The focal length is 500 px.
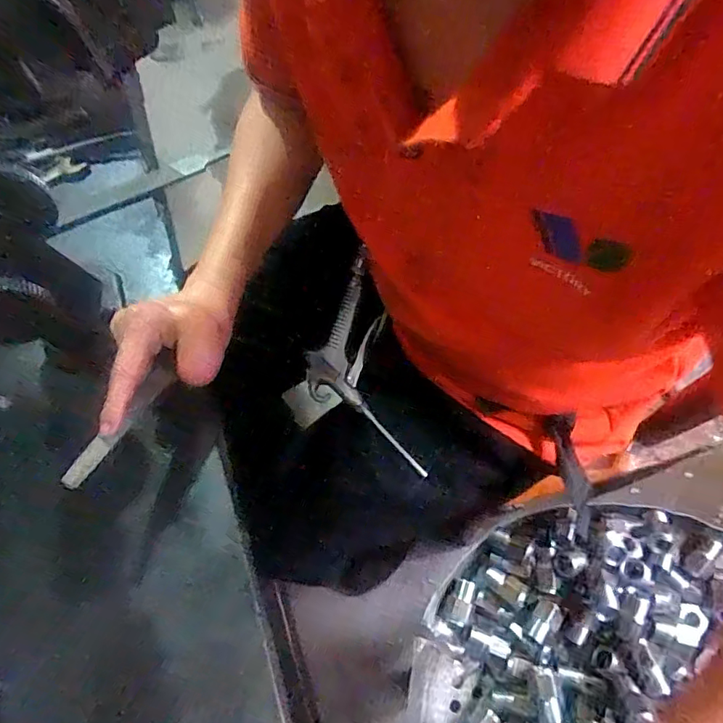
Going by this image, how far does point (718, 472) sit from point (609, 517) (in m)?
0.533

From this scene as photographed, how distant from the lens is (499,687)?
459mm

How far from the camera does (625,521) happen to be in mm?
499

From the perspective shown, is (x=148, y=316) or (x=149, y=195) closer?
(x=148, y=316)

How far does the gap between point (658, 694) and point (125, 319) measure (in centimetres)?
49.8

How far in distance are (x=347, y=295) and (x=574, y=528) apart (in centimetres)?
31.4

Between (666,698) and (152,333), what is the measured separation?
0.484 meters

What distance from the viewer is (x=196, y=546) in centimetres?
35.0

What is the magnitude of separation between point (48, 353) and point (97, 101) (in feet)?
1.091

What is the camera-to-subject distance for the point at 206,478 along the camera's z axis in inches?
14.64

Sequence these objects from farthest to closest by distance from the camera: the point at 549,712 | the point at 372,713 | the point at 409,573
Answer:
the point at 409,573 > the point at 372,713 > the point at 549,712

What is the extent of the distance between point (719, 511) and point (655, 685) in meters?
0.595

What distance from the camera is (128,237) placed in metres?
0.480

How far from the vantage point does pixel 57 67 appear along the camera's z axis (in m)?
0.551

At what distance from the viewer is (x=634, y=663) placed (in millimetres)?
416

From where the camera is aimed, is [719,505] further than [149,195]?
Yes

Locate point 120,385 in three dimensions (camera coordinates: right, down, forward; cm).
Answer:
(-15.9, 1.6, 33.2)

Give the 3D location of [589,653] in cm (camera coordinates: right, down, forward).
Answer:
(20.2, 26.0, 44.9)

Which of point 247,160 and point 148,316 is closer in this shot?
point 148,316

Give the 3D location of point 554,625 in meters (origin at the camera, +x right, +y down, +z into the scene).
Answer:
(0.171, 0.234, 0.448)

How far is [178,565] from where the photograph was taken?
0.346 meters

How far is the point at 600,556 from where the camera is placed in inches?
18.20

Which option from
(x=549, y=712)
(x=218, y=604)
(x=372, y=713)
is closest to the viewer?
(x=218, y=604)
